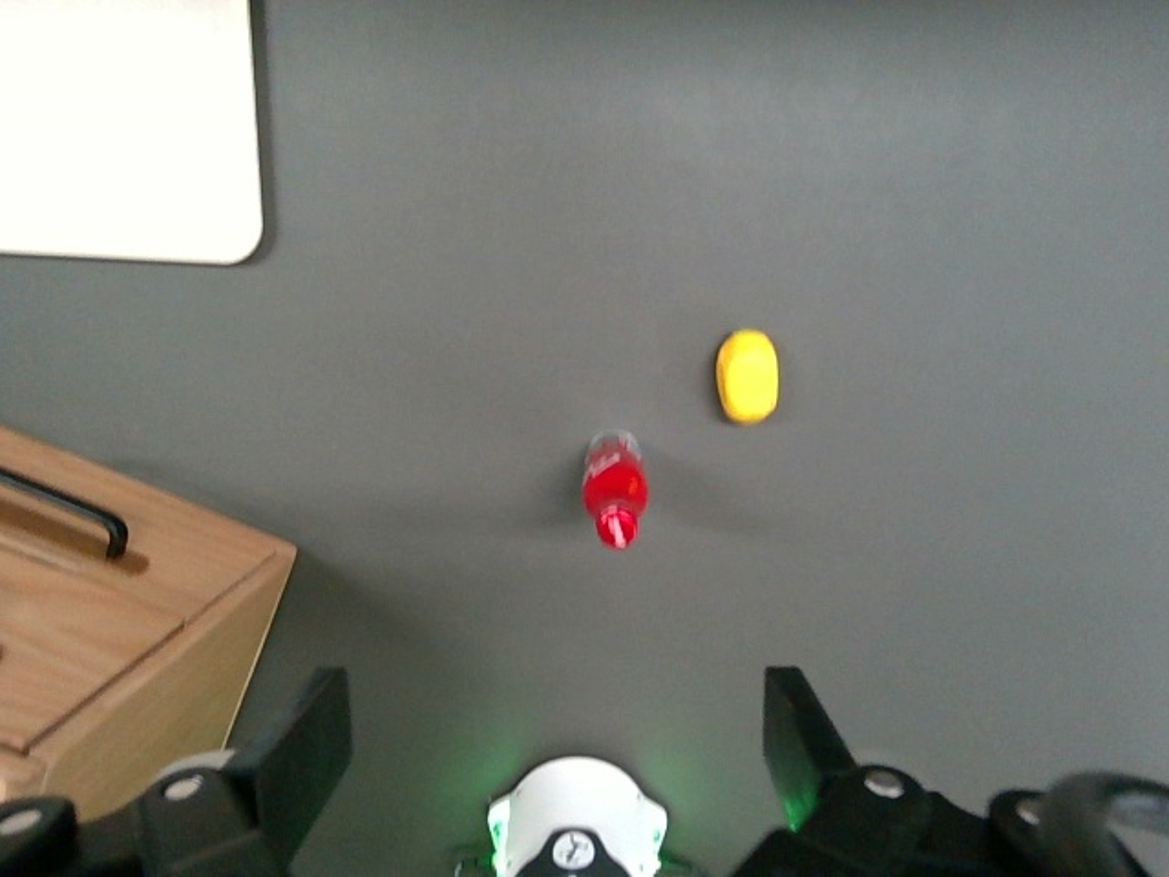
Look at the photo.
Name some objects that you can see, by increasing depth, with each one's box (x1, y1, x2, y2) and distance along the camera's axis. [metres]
1. wooden box: [0, 428, 296, 819], 0.441 m
2. red bottle: [583, 431, 648, 550], 0.525 m
3. white rectangular board: [0, 0, 263, 265], 0.589 m
4. yellow oval object: [716, 329, 780, 424], 0.600 m

